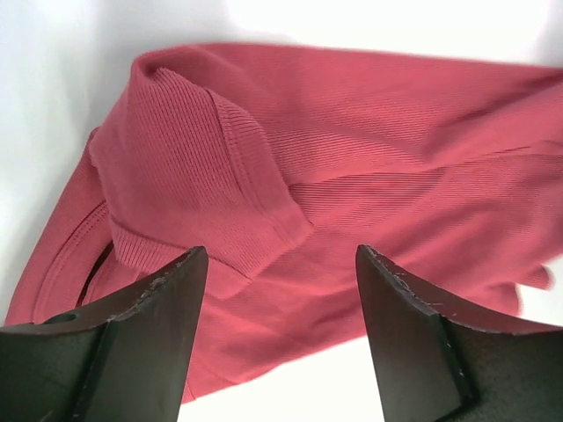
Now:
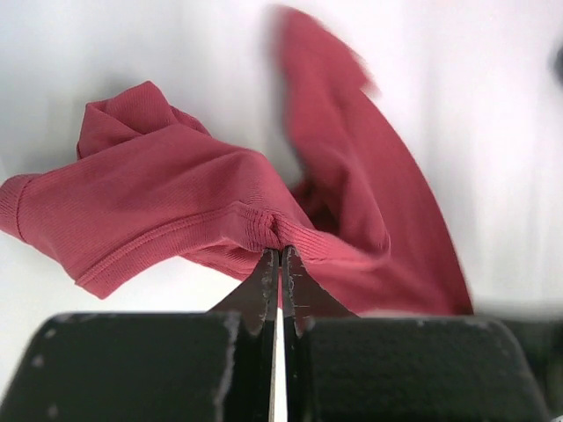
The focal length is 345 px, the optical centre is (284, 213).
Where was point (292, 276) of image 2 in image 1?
on the gripper
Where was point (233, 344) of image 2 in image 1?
on the gripper
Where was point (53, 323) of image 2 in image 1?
on the gripper
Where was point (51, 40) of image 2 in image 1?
out of view
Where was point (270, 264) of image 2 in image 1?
on the gripper
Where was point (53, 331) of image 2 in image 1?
on the gripper
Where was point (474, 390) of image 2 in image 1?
on the gripper
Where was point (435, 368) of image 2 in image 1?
on the gripper
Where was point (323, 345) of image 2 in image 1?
on the gripper
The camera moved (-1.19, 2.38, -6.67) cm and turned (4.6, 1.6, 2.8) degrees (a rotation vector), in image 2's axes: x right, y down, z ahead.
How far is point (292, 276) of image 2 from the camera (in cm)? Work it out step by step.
Match in image 1: it moves with the camera, so can't triangulate
Estimated depth ≈ 10.5 cm
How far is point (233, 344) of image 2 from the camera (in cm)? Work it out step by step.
Match in image 1: it moves with the camera, so can't triangulate
Estimated depth ≈ 3.6 cm
